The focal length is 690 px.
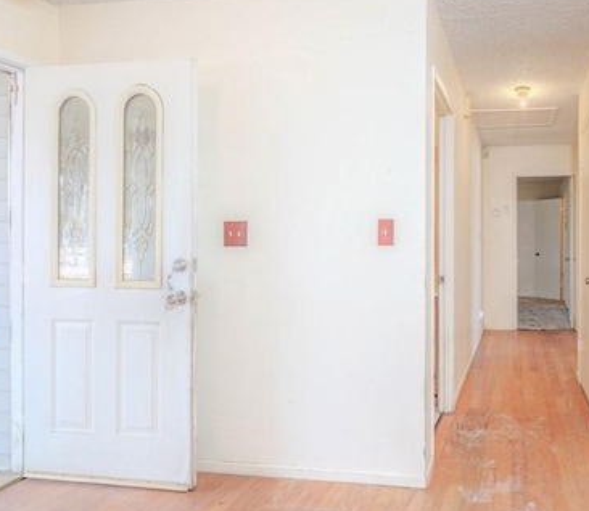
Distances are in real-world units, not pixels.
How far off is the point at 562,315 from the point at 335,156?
769 cm

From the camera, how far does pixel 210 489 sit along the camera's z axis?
3.17 meters

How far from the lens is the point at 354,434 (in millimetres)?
3246

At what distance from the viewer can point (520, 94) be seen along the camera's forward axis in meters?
5.62

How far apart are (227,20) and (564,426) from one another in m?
3.06

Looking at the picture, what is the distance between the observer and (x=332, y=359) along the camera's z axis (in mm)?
3263

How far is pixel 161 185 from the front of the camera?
3.16 m

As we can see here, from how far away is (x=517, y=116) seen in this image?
22.0 ft

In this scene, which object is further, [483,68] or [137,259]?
[483,68]

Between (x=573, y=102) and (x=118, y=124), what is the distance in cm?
435

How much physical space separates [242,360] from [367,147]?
1197mm

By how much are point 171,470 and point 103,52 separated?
6.99 ft

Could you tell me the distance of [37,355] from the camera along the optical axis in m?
3.31

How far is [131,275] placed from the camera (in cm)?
324

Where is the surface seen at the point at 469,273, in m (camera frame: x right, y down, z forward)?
(1.59, 0.17, 6.26)

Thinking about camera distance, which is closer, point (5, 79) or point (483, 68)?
point (5, 79)

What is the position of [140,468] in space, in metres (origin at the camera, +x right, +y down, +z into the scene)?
(-0.71, 0.99, 3.19)

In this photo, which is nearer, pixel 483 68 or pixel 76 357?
pixel 76 357

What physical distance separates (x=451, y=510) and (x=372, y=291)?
100 cm

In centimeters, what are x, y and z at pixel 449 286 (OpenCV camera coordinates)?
(107, 22, 476)

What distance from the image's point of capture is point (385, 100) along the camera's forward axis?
3189 mm
